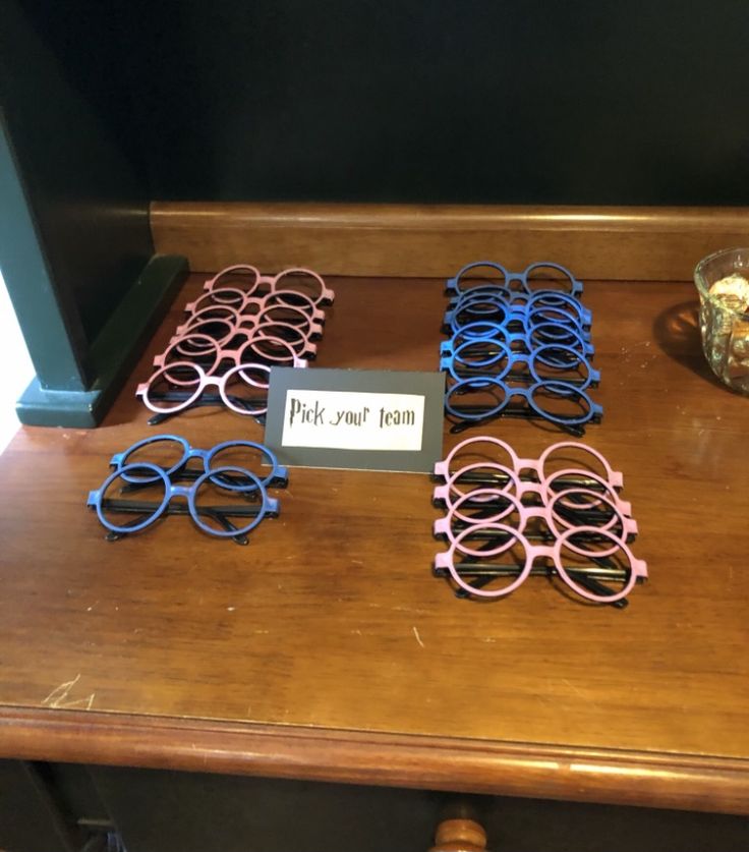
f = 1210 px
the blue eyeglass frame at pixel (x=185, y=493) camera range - 35 in
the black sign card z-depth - 37 in
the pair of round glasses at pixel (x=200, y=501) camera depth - 36 in
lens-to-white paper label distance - 37 in
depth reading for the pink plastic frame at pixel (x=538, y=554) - 33 in
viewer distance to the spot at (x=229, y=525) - 35 in
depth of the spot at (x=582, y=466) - 36 in
